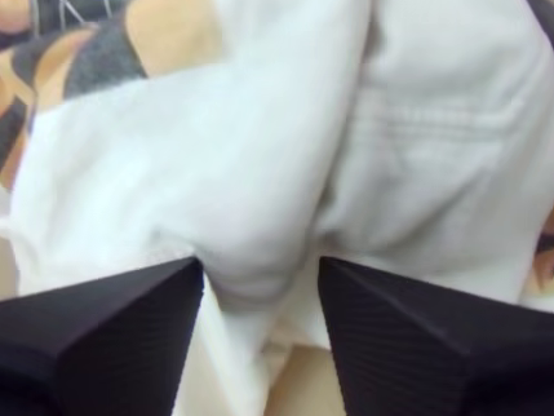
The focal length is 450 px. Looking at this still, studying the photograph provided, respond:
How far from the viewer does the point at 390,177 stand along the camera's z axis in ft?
0.352

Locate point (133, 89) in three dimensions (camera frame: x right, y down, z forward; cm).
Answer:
(-3.9, -3.1, 11.2)

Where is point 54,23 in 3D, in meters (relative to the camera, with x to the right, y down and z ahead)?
(-0.081, -0.065, 0.137)

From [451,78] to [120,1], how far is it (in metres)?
0.107

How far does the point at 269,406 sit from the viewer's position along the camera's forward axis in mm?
221

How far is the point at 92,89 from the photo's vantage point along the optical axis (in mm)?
114

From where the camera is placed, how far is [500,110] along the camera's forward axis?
98 millimetres

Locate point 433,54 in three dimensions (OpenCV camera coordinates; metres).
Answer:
(0.038, -0.036, 0.098)

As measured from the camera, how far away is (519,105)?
97mm

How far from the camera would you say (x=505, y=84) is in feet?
0.316

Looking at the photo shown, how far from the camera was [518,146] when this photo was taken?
0.329 feet

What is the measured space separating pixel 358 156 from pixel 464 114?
29mm

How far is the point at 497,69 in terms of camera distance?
96mm

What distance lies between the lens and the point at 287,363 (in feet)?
0.702
